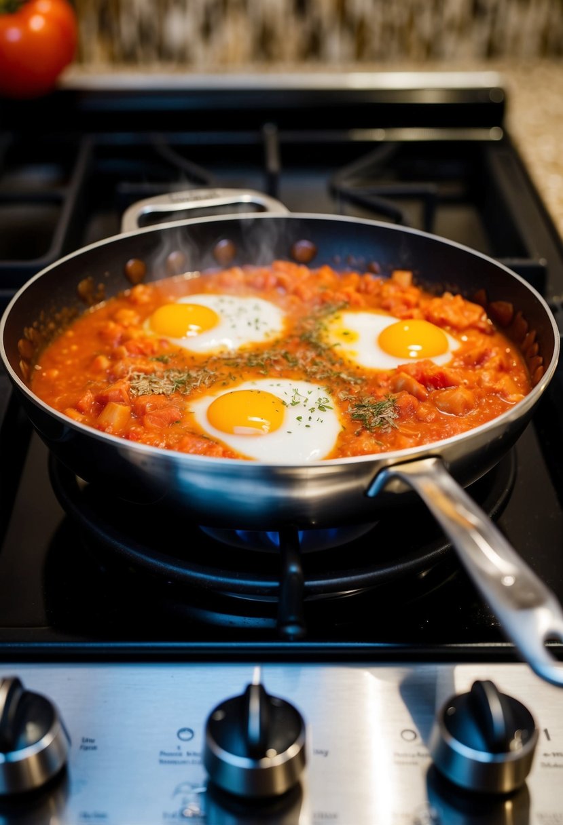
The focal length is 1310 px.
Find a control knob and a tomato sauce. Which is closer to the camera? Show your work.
Control knob: pixel (254, 744), depth ≈ 50.0 cm
Tomato sauce: pixel (306, 347), depth ≈ 78.1 cm
Depths: 50.0 < 78.1
Closer: control knob
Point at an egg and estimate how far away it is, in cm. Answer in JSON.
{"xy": [271, 420], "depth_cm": 69.5}
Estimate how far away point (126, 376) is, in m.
0.73
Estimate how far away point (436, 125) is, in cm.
97.2
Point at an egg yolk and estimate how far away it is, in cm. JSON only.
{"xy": [246, 412], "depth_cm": 69.3}
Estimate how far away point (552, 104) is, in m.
1.03
